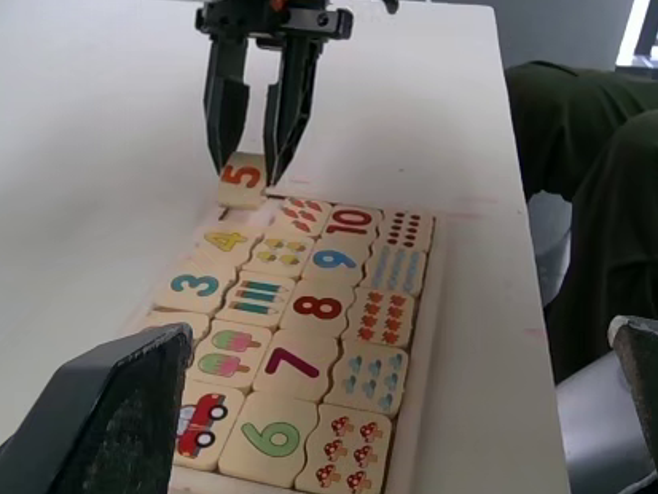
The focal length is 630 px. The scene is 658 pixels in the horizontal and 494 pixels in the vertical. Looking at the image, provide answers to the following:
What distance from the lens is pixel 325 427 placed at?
0.22 metres

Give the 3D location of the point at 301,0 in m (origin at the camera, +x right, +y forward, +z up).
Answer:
(-0.012, 0.291, 0.112)

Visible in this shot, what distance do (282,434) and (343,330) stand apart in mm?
60

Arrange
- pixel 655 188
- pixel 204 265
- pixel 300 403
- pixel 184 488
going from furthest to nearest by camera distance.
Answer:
pixel 655 188
pixel 204 265
pixel 300 403
pixel 184 488

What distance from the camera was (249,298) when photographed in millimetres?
284

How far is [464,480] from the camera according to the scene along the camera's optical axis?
0.21 m

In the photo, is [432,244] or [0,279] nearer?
[0,279]

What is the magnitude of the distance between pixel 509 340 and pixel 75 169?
0.27 metres

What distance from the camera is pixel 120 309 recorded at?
0.907 feet

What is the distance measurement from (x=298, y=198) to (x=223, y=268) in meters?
0.08

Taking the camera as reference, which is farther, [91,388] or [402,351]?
[402,351]

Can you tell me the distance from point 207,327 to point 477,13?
0.62 metres

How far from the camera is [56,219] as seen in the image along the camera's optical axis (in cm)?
33.7

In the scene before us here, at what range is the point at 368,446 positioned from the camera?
218mm

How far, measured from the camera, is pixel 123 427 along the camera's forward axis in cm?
7.4

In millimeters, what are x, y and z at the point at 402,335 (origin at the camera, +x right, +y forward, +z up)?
(31, 265, -38)

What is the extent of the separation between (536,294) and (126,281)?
0.636ft

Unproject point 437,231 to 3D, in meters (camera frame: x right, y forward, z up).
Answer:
(0.059, 0.341, 0.008)

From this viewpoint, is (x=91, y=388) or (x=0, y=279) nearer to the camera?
(x=91, y=388)

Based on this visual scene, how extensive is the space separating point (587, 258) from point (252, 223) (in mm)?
600

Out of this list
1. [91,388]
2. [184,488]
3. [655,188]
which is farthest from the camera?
[655,188]

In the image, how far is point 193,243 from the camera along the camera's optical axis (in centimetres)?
32.0

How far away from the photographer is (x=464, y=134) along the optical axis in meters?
0.45
